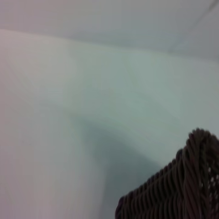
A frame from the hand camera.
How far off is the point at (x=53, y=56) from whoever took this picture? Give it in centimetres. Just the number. 41.8
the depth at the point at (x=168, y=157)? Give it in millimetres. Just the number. 422
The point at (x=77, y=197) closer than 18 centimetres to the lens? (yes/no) No
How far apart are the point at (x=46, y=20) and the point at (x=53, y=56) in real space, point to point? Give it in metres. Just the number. 0.050
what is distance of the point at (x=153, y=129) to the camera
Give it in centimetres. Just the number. 43.9
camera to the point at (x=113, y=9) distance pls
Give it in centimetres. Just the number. 42.5
